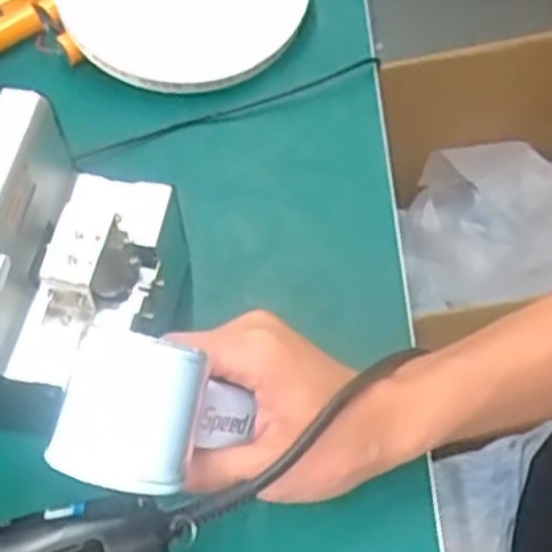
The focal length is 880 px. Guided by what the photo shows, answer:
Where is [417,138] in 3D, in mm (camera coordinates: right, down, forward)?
(204, -199, 1274)

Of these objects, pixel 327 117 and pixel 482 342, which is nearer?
pixel 482 342

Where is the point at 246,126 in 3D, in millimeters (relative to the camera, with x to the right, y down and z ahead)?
(-20, -100, 587)

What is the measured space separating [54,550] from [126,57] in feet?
1.186

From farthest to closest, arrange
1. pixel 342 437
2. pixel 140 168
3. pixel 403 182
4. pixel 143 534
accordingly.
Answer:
pixel 403 182 → pixel 140 168 → pixel 342 437 → pixel 143 534

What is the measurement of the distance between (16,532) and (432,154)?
104.6cm

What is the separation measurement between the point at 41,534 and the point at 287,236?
0.842 feet

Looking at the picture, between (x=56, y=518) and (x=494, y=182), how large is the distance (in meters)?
1.011

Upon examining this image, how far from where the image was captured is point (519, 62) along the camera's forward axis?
1148 mm

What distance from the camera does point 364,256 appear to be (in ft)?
1.736

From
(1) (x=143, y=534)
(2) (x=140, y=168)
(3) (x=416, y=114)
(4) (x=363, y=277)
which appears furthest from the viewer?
(3) (x=416, y=114)

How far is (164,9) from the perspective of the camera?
1.998ft

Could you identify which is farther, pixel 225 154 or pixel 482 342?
pixel 225 154

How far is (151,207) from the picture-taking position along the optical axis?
0.462m

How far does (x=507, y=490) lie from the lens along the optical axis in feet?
2.066

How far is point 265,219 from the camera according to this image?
549 millimetres

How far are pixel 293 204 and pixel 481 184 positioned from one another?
768mm

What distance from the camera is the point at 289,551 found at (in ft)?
1.461

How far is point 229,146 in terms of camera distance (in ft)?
1.892

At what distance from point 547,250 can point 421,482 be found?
86.3 centimetres

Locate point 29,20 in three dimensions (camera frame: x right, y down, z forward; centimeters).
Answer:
(-17.9, -18.5, 62.8)

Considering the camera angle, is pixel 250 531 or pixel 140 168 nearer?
pixel 250 531

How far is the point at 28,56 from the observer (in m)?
0.630
